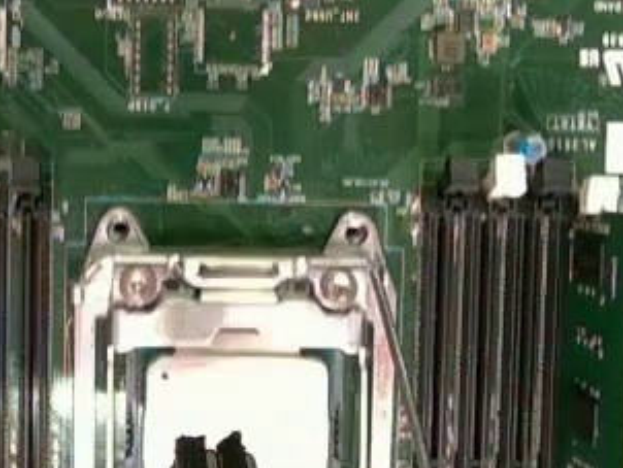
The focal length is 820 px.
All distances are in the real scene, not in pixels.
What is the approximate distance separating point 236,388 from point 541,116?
0.097m

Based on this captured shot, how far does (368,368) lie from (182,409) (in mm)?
45

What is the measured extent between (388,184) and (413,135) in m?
0.013

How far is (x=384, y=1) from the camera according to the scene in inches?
7.73

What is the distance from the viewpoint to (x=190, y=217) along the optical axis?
7.55 inches

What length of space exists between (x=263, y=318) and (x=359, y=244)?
30 millimetres

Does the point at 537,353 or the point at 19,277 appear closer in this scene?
the point at 19,277

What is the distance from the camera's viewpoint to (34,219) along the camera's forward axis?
0.596ft

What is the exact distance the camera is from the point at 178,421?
0.612 feet

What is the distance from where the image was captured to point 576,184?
20.7cm

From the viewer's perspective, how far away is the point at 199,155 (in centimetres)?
19.1

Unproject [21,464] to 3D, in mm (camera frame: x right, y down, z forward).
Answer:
(-68, 55, 187)

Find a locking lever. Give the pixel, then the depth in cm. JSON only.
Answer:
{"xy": [415, 433], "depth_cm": 19.9}

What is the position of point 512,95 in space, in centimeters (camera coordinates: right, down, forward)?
(4.7, -3.3, 20.4)

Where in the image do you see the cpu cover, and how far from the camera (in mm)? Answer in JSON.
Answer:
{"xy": [102, 407], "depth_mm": 189}

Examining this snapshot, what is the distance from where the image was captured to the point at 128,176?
0.188 meters

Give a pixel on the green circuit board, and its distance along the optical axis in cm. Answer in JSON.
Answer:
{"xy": [194, 56], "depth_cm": 18.9}

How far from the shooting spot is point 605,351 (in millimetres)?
187
